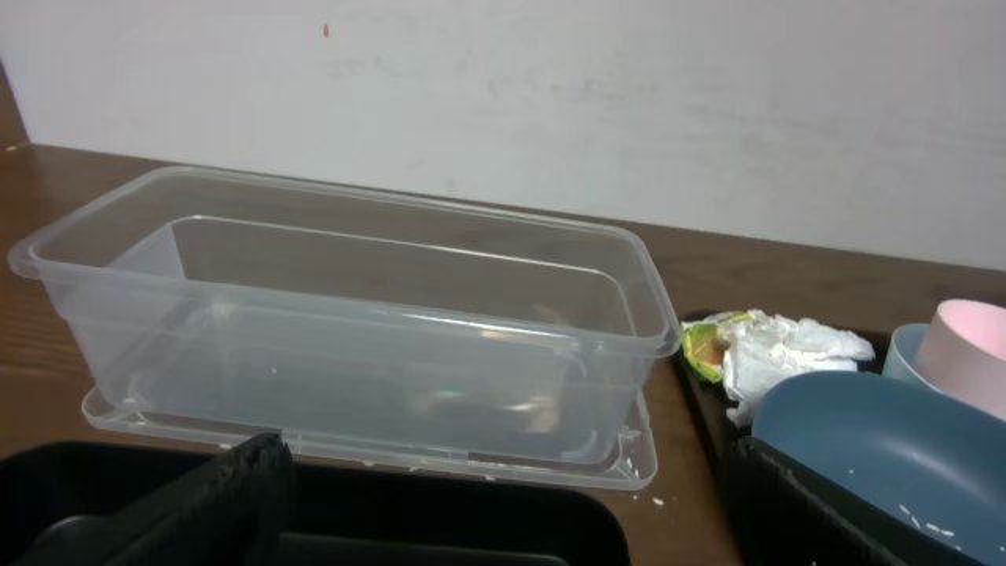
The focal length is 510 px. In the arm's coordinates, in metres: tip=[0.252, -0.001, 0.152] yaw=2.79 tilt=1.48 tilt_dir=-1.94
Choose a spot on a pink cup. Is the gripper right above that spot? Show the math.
Pink cup: at (962, 351)
Going straight down, the gripper lands: below the picture
Gap right in the picture ≈ 0.298 m
Gap up in the picture ≈ 0.184 m
Picture right, in the arm's axes = (cos(yaw), sin(yaw)) = (cos(2.79), sin(2.79)) = (-0.939, 0.344)
Picture up, in the arm's axes = (-sin(yaw), cos(yaw)) = (-0.344, -0.939)
Move = gap right × picture right + gap up × picture up = 0.298 × (-0.939, 0.344) + 0.184 × (-0.344, -0.939) = (-0.343, -0.070) m
Goal = tip + move = (0.252, -0.001) + (-0.343, -0.070) = (-0.091, -0.071) m
Length of the move = √((-0.343)² + (-0.070)²) = 0.350 m
Lined up (within 0.02 m)? 0.350 ≥ 0.02, so no
